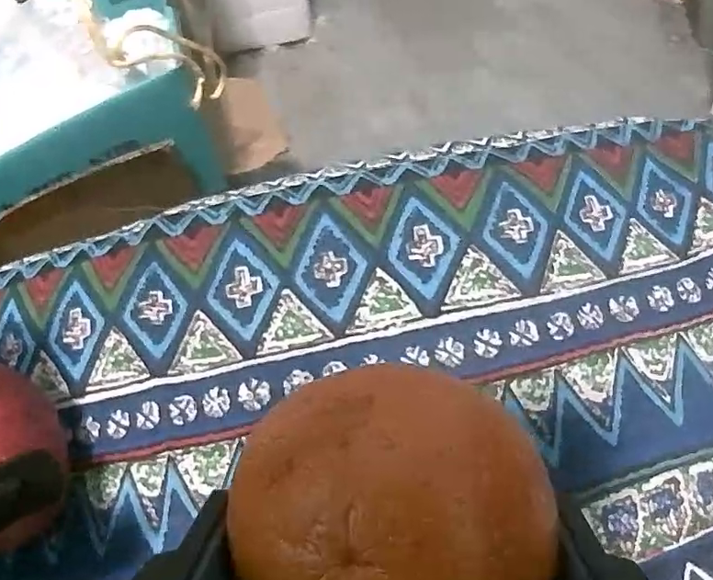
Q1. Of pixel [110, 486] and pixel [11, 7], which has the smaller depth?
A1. Pixel [110, 486].

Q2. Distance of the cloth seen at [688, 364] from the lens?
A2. Approximately 18.4 cm.

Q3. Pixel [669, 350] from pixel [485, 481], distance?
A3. Approximately 14.0 cm.

